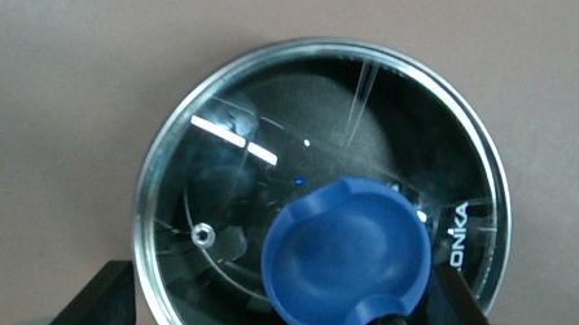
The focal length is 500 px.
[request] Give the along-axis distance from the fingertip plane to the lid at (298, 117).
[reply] Around 14.1 cm to go.
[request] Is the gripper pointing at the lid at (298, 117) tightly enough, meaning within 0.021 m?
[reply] no
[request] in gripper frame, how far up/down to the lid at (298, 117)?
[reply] You'd move 4.2 cm up.
